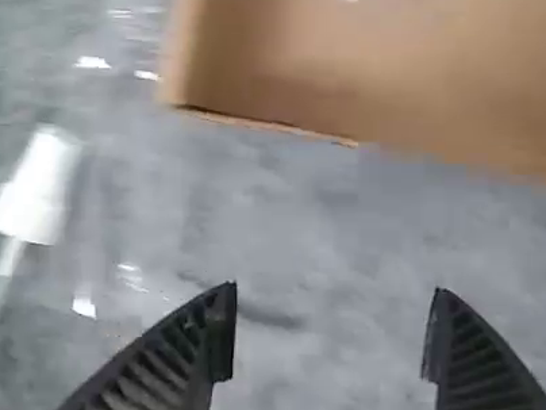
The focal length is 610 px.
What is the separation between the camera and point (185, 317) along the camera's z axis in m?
0.121

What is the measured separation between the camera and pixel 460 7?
21.3cm

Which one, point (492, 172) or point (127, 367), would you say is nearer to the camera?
point (127, 367)

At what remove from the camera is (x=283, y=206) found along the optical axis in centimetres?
22.7

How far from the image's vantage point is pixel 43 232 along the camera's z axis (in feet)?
0.776

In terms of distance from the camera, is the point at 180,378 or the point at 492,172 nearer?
the point at 180,378

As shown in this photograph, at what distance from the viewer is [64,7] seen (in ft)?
0.749

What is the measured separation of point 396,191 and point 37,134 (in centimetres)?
13.6

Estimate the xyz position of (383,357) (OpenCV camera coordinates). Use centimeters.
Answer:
(4.2, 5.8, 22.8)

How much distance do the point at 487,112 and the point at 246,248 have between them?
101mm

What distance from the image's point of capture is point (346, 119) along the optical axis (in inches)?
8.85

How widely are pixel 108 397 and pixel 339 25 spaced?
0.535ft

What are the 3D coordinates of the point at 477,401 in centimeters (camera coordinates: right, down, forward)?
(3.3, 3.1, 9.6)

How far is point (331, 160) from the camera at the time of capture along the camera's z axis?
223mm

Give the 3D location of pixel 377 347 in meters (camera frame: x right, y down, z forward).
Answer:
(0.040, 0.054, 0.228)

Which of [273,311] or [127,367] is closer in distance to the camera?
[127,367]

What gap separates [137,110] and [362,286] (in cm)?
10.6

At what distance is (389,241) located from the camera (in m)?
0.223

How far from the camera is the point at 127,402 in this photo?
0.320 ft

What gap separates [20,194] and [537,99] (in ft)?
0.630

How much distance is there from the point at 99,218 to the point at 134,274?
0.025 metres
